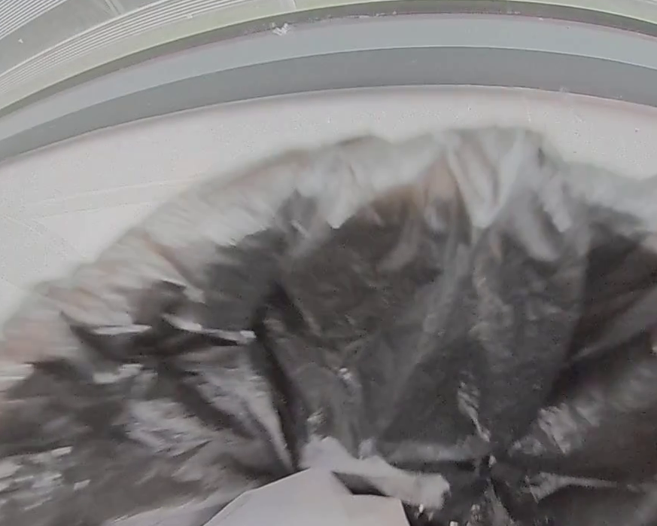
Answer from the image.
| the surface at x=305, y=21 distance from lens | 42 centimetres |
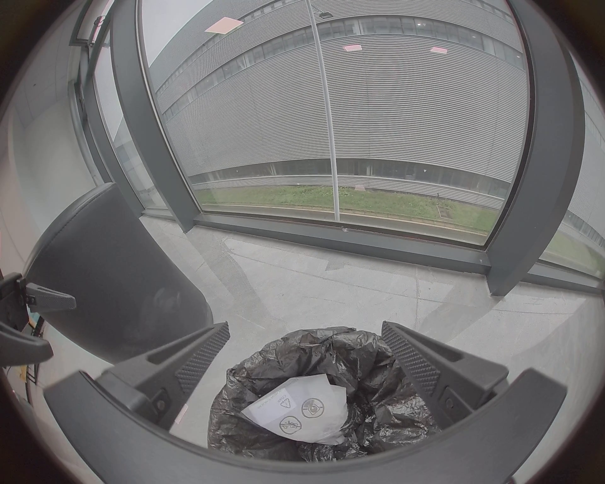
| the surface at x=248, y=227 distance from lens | 69 centimetres |
